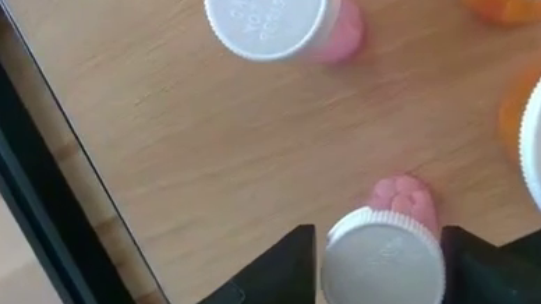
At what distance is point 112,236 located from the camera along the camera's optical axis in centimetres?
25.1

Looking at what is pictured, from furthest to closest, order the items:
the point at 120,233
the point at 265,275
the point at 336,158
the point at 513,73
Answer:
the point at 120,233, the point at 336,158, the point at 513,73, the point at 265,275

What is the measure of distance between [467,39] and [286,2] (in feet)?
0.241

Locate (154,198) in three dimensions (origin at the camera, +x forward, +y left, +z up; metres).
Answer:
(0.182, 0.044, -0.018)

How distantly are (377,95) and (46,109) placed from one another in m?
0.183

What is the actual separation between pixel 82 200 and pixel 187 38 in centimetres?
12.8

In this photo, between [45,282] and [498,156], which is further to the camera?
[45,282]

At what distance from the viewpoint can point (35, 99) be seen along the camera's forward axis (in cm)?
25.5

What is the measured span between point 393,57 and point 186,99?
0.251ft

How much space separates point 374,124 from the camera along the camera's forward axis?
14.9 centimetres

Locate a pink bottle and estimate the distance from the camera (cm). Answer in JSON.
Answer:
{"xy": [379, 276], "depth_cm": 9.3}

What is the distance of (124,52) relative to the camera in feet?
0.584

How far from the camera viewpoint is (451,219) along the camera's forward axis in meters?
0.144

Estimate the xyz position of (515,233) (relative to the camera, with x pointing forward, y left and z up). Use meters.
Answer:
(0.138, -0.081, -0.027)

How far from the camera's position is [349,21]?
0.430ft

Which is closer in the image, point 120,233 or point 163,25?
point 163,25

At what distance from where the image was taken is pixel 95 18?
0.180 meters

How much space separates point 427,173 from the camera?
14.5 centimetres
